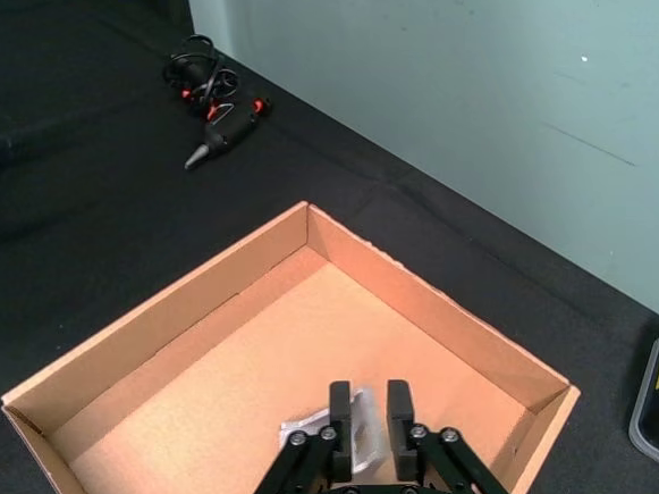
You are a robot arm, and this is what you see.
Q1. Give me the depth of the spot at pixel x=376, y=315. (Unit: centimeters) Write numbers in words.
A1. thirty centimetres

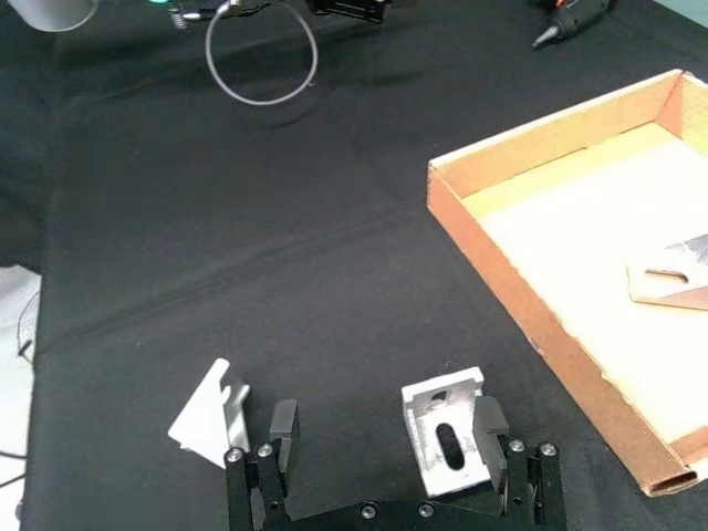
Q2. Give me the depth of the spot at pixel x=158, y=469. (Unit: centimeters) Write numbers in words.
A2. twenty-two centimetres

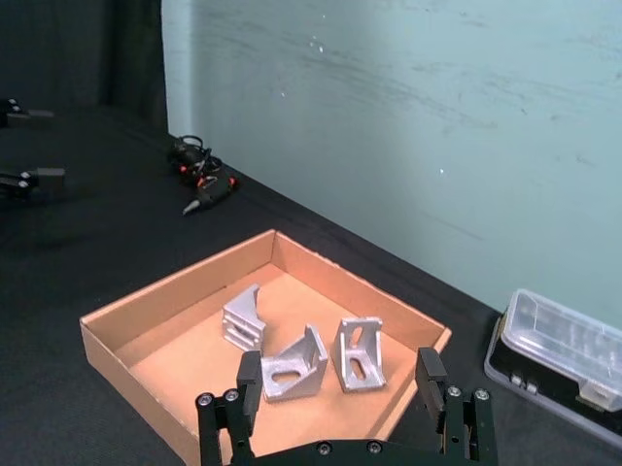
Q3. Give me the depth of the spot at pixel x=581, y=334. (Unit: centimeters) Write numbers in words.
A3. thirty-three centimetres

